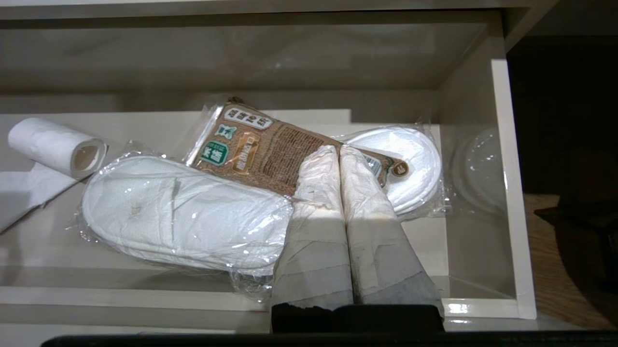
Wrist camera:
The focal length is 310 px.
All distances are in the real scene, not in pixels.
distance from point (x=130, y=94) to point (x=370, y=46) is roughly 37 cm
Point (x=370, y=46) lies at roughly 34 cm from the camera.
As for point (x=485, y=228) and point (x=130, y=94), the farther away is point (x=130, y=94).
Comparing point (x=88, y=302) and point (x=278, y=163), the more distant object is point (x=278, y=163).
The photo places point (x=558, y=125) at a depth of 84 cm.
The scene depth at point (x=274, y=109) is 46 cm.
